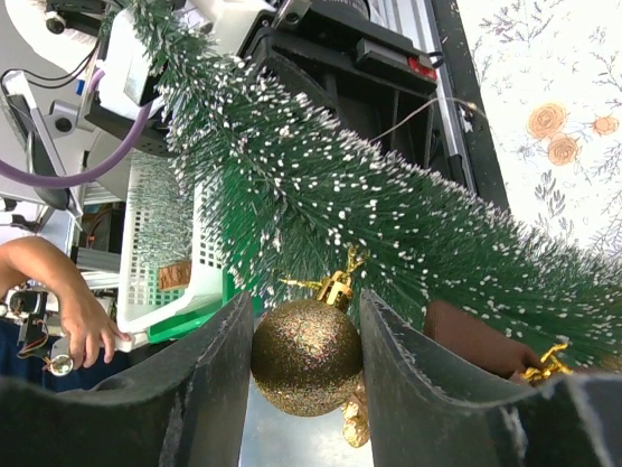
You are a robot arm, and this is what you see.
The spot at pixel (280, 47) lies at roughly 195 millimetres from the camera.
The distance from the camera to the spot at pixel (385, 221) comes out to 156 millimetres.
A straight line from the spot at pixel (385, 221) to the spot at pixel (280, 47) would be 95 millimetres long.
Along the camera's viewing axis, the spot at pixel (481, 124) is 505 millimetres out.
